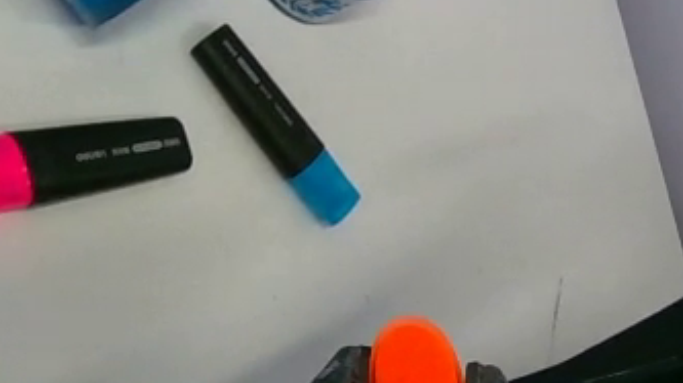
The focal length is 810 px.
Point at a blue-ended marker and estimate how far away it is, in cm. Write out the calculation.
Position in the image: (228, 62)
Edges: (207, 36), (346, 216)
Span in the image = √((346 − 207)² + (216 − 36)²) = 227 px
Actual span ≈ 10.5 cm
Distance = focal length × actual span / span in the image = 810 × 10.5 / 227 = 37.5 cm
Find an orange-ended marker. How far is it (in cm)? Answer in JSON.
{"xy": [415, 351], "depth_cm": 13.5}
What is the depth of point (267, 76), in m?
0.376
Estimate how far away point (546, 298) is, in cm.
55.9
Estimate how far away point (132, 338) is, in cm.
32.2
